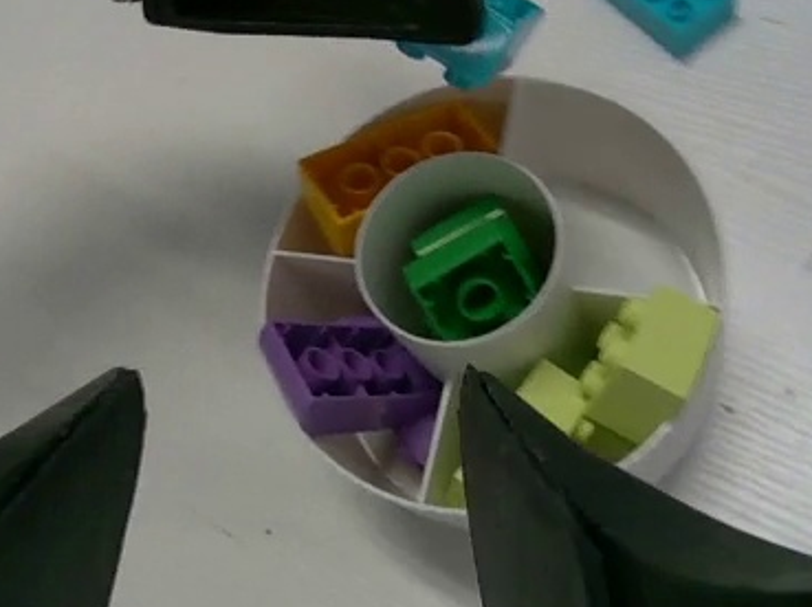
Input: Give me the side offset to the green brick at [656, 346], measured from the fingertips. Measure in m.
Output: Right 0.092 metres.
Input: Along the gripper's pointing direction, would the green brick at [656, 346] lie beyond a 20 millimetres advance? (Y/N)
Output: Y.
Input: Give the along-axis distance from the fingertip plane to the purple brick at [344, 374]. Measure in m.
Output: Roughly 0.073 metres.
